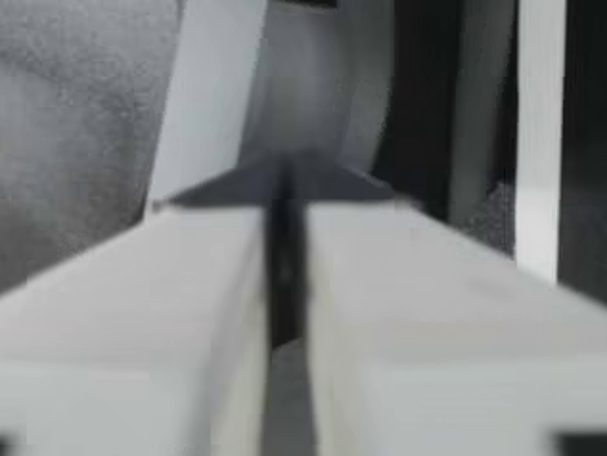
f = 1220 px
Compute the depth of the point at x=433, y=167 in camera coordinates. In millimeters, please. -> Approx. 209 millimeters.
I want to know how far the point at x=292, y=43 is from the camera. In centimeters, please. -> Approx. 21.1 centimeters.
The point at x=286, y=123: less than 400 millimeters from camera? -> Yep.
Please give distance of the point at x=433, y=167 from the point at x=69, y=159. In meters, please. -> Approx. 0.143 meters.
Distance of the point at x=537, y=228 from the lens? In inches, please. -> Approx. 9.1 inches.
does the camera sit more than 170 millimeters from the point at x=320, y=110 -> Yep.
